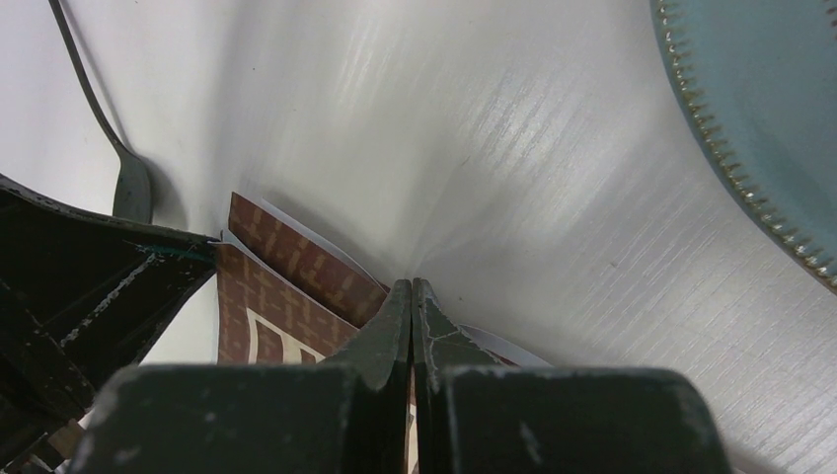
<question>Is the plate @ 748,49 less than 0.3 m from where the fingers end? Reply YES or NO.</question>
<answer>YES</answer>
